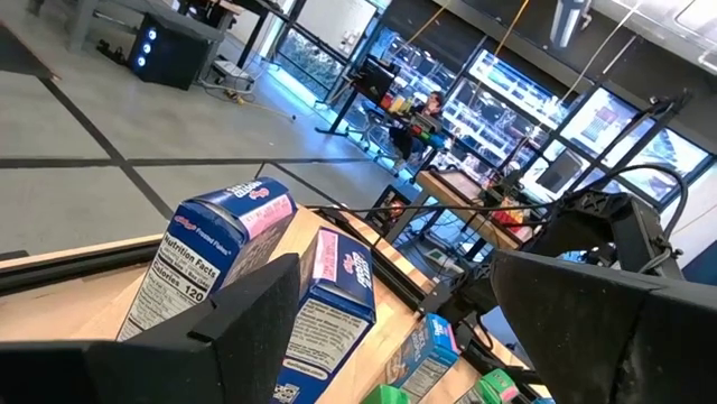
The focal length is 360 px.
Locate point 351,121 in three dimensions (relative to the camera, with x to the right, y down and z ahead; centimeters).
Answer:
(-12.1, -89.1, 391.3)

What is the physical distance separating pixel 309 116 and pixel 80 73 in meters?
2.143

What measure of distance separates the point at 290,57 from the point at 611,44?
3.214m

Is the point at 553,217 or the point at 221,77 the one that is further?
the point at 221,77

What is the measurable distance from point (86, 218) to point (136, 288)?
1348 millimetres

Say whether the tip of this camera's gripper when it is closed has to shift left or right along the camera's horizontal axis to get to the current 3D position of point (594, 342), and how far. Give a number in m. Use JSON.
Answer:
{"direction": "right", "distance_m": 0.031}

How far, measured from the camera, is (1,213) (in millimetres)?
1153

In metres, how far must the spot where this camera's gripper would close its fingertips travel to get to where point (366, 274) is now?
0.117

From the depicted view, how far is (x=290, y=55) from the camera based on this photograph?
156.12 inches

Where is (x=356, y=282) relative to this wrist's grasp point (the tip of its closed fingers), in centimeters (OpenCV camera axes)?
(-1.3, 2.5, 9.9)

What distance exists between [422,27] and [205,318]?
13.800 feet

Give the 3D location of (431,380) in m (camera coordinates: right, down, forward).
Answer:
(0.100, 0.253, 0.518)

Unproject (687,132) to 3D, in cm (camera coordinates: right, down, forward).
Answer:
(304.5, -67.0, 336.3)

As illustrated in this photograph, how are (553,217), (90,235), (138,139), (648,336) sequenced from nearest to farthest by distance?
(648,336), (553,217), (90,235), (138,139)

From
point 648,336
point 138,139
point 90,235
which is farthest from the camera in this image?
point 138,139

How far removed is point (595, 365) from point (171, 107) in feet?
9.010

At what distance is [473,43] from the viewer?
3696 millimetres

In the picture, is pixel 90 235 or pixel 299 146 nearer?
pixel 90 235

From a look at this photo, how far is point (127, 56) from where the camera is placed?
2.388 metres

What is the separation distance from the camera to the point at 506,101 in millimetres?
3687

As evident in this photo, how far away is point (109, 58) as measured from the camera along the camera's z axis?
2399mm

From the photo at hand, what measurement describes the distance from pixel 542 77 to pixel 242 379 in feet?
13.718

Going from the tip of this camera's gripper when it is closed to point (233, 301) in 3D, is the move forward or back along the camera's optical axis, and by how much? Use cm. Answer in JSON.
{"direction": "back", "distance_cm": 3.6}

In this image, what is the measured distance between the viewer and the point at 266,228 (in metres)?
0.206

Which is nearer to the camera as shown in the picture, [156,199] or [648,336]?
[648,336]

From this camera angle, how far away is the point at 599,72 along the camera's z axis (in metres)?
3.483

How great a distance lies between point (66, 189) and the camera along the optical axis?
137.1cm
